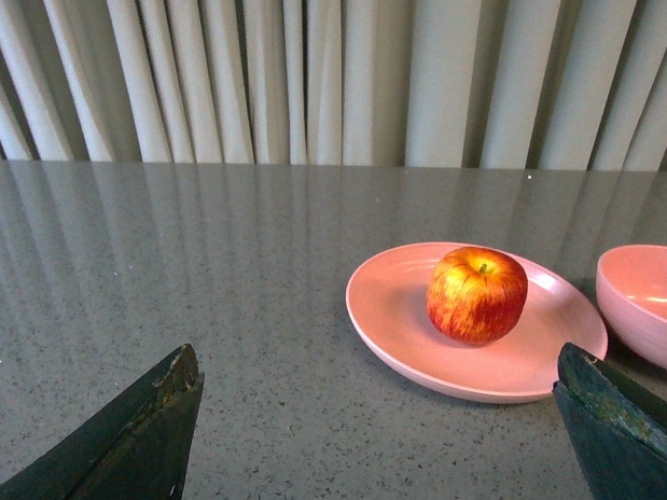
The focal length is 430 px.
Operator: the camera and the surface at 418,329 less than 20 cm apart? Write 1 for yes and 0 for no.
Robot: 0
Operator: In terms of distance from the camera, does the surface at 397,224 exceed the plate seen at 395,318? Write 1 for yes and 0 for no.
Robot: 1
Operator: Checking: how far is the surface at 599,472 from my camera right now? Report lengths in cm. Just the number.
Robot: 8.4
